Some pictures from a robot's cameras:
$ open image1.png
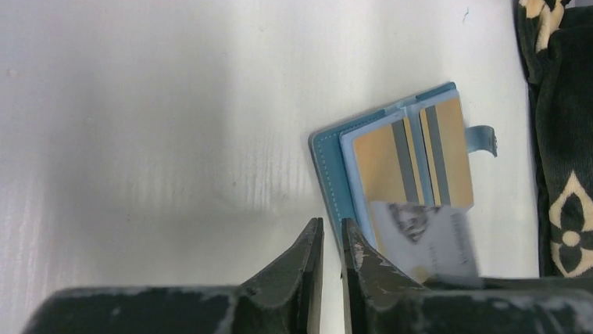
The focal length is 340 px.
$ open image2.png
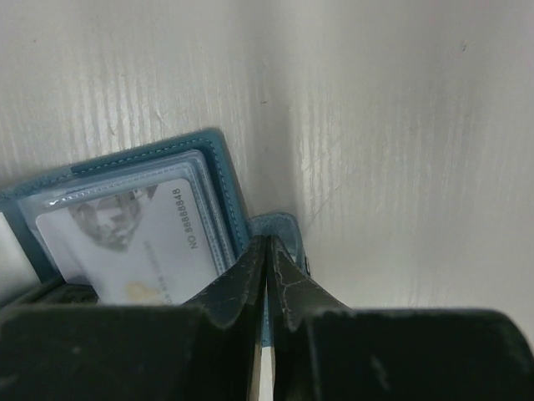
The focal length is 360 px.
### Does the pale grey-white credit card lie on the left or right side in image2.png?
left

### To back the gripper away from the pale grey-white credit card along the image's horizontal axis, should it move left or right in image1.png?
left

